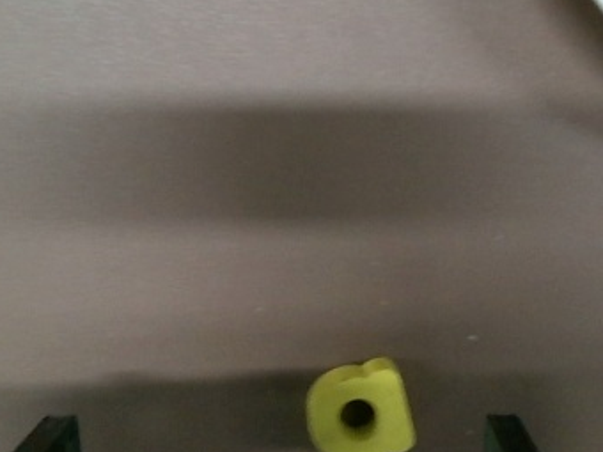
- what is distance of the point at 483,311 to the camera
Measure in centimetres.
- 18.3 centimeters
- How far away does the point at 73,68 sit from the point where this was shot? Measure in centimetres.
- 16.2 centimeters
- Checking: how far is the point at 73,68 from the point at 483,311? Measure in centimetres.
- 12.0 centimeters
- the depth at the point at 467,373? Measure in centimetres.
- 18.7 centimeters
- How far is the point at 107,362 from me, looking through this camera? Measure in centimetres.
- 18.1 centimeters
